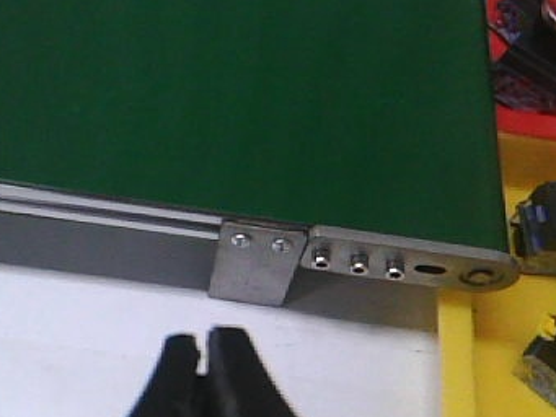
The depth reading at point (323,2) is 35.9 cm.
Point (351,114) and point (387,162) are 2.6 cm apart.
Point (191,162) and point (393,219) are 8.0 cm apart.
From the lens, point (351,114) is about 33.1 cm away.
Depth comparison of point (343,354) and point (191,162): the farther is point (343,354).
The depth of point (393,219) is 30.9 cm.
